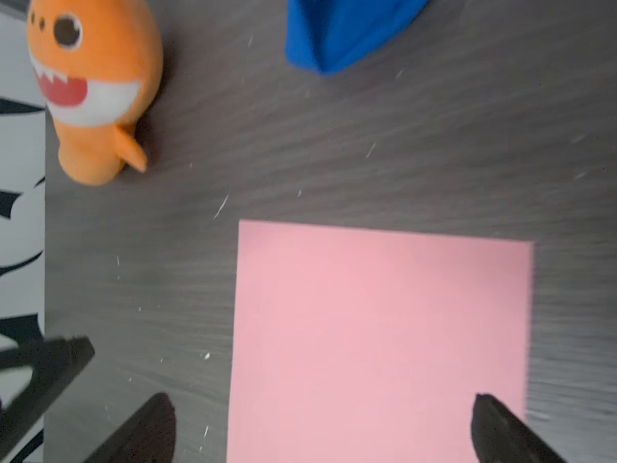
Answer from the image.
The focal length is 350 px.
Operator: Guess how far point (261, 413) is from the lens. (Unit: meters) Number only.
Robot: 0.25
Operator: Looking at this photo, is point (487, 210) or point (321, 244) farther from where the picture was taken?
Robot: point (321, 244)
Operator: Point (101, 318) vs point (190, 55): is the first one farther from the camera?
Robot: Yep
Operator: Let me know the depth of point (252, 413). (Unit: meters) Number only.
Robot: 0.26
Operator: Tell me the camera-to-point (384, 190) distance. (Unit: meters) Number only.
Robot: 0.19
